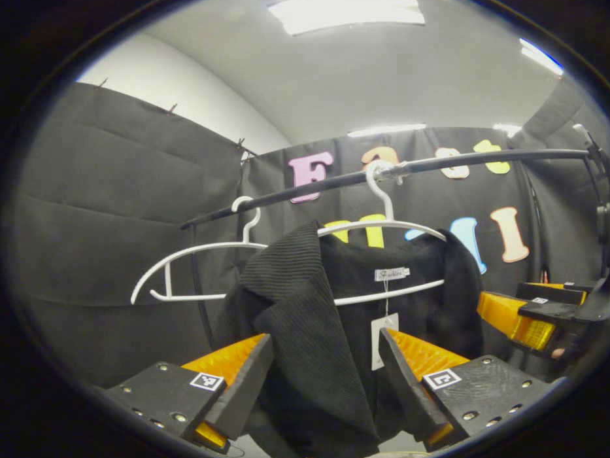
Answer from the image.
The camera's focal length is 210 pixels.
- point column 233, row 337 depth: 16.7 cm.
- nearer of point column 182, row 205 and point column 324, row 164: Point column 182, row 205.
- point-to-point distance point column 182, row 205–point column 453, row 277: 111.6 cm.
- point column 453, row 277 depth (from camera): 23.8 cm.
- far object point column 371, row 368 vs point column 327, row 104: Point column 327, row 104.
